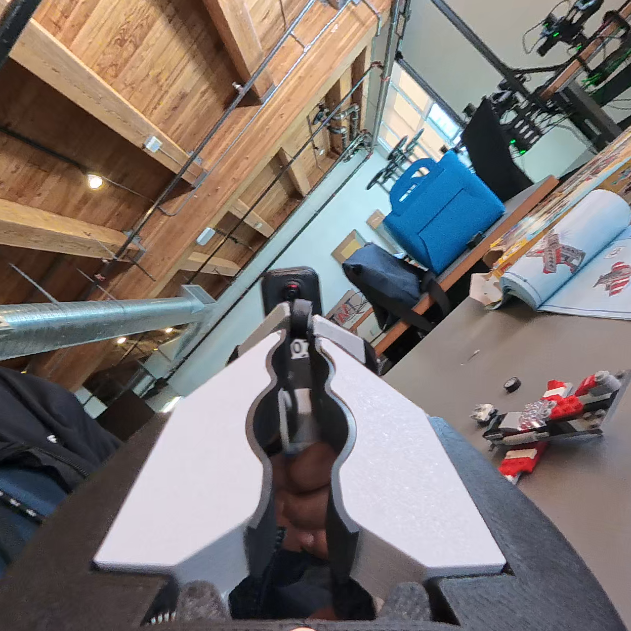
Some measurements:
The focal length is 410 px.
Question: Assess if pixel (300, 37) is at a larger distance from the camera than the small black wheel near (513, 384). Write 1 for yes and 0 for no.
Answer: 1

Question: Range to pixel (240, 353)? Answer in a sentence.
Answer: The depth is 19.3 centimetres.

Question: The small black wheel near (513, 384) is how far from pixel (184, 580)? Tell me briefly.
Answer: Around 38.2 centimetres.

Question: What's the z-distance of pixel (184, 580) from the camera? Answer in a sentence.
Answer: That's 5.6 centimetres.

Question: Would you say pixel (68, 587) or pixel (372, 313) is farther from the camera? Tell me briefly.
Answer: pixel (372, 313)

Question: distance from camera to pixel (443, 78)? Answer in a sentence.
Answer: It's about 520.0 centimetres away.

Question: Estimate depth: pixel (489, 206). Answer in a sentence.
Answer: It's about 136.5 centimetres away.

